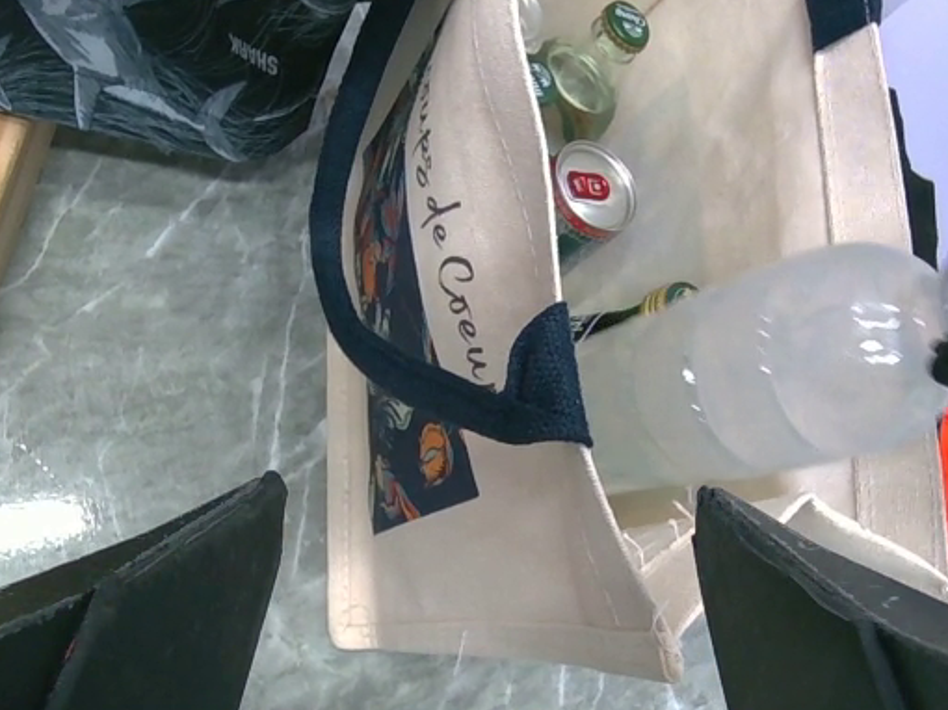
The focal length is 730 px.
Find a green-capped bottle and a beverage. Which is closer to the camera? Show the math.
Green-capped bottle: at (586, 67), depth ≈ 38.0 cm
Beverage: at (789, 368), depth ≈ 20.4 cm
Compare the depths: 20.4 < 38.0
Answer: beverage
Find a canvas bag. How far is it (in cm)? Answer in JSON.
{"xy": [478, 541], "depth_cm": 26.6}
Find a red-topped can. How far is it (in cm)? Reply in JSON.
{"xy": [590, 179], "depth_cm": 37.1}
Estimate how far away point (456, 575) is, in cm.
28.4
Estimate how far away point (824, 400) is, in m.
0.199
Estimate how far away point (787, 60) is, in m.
0.331
